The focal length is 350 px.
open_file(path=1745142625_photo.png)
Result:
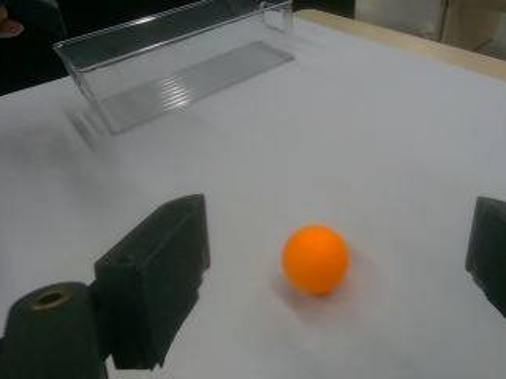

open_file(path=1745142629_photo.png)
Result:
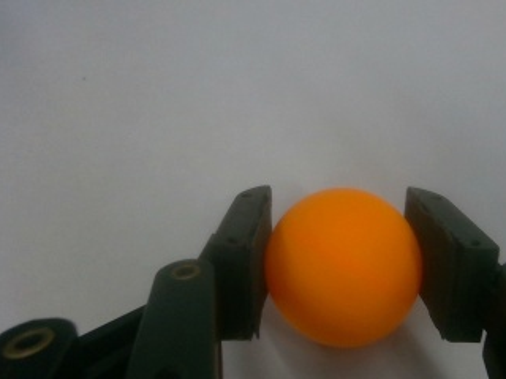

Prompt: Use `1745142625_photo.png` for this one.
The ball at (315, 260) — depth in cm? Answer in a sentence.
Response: Its depth is about 19 cm.

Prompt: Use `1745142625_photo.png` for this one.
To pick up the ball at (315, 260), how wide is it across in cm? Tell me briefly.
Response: roughly 4 cm

